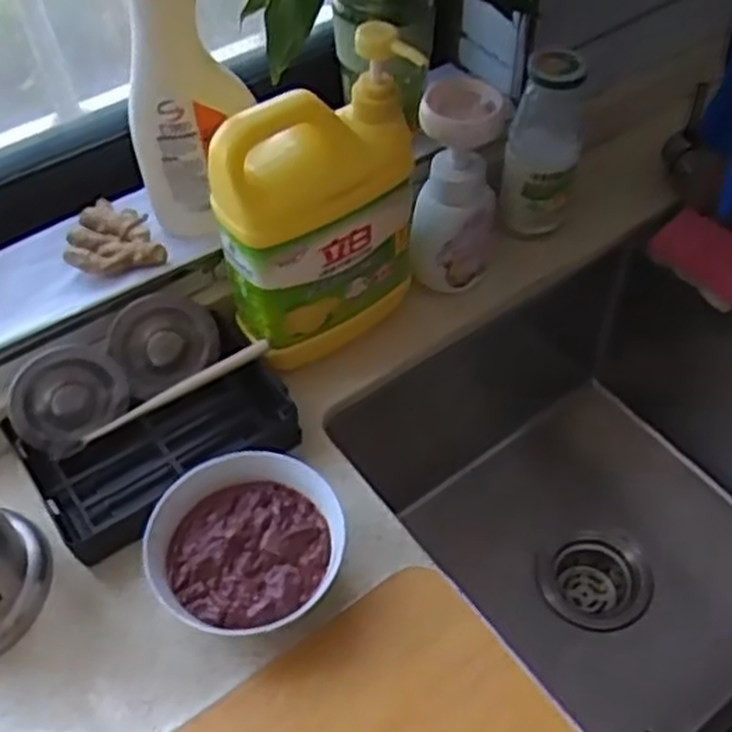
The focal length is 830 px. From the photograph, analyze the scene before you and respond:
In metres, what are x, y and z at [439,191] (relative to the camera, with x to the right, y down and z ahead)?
(0.059, -0.140, 0.667)

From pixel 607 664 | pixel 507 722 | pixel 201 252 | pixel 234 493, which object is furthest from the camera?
pixel 607 664

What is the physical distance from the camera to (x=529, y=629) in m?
0.767

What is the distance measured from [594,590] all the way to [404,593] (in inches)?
14.35

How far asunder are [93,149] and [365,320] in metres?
0.265

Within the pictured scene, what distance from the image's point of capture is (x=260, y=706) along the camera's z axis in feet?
1.636

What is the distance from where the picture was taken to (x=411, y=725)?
19.38 inches

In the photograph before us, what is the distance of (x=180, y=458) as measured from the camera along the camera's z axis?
0.615 metres

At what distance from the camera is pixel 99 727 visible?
0.516m

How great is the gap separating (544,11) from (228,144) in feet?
0.977

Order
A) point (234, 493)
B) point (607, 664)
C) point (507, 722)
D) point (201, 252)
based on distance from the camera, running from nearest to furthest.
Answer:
point (507, 722) < point (234, 493) < point (201, 252) < point (607, 664)

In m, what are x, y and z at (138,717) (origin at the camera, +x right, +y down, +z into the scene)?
(-0.143, 0.221, 0.518)

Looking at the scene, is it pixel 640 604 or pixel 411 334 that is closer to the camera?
pixel 411 334

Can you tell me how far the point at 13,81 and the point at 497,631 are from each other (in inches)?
25.40

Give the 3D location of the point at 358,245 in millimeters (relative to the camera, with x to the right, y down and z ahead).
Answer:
(-5, -88, 607)

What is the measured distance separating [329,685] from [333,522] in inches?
3.98

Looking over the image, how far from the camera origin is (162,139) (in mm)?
601

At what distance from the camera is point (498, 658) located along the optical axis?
0.522 m

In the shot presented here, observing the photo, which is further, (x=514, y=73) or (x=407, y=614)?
(x=514, y=73)

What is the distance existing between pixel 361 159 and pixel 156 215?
0.611 ft

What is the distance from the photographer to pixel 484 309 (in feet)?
2.373

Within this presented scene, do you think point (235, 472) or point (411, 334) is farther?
point (411, 334)

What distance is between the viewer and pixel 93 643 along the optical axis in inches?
21.45
